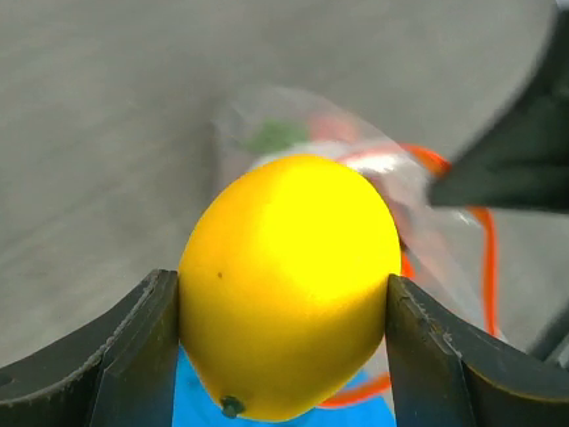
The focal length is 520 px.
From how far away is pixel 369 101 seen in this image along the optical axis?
0.54 meters

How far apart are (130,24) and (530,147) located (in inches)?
13.65

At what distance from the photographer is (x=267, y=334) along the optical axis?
0.12 metres

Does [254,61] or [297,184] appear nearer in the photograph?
[297,184]

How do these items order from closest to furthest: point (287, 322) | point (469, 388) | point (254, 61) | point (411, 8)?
point (469, 388), point (287, 322), point (254, 61), point (411, 8)

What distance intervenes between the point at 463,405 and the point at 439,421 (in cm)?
1.4

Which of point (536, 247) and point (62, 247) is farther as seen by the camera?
point (536, 247)

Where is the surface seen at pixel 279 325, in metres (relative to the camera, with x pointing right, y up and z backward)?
(-0.001, -0.025, -0.117)

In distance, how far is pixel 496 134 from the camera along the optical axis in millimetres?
261

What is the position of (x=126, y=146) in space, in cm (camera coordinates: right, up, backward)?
(-13.1, 5.6, -43.4)

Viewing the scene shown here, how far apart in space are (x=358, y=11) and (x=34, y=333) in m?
0.44

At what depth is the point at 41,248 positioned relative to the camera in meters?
0.40

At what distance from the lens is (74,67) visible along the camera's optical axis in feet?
1.40

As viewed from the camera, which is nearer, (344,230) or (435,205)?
(344,230)

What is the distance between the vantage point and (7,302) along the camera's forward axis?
0.38m

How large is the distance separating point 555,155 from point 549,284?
0.41 meters

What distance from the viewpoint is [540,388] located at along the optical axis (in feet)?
0.21

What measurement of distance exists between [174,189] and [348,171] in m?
0.32

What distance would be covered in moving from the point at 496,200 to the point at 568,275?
0.43 metres

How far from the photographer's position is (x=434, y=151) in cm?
56.6

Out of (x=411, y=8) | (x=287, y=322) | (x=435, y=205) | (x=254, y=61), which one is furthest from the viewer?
(x=411, y=8)

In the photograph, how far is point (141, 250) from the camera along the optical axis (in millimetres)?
427

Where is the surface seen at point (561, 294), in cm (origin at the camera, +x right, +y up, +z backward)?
(33.7, -9.9, -61.5)
